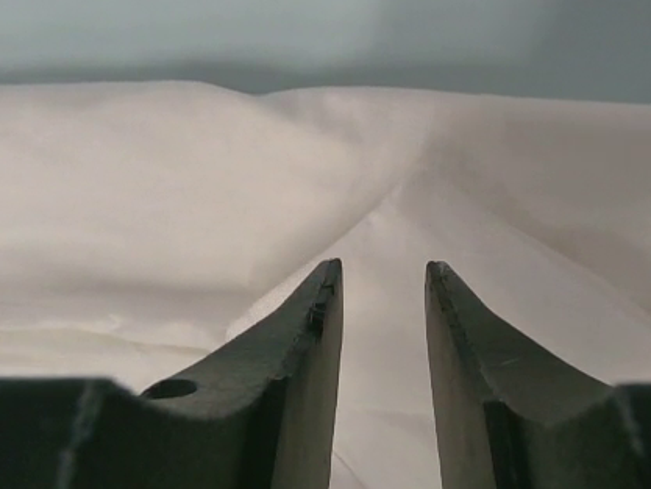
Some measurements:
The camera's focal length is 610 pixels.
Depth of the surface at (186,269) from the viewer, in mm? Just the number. 254
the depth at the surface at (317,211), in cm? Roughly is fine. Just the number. 21
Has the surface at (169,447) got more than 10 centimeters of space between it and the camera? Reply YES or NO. NO.
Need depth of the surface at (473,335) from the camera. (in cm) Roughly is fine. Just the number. 9
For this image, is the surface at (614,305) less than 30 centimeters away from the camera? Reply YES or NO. YES.
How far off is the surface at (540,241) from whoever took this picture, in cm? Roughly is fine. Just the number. 19
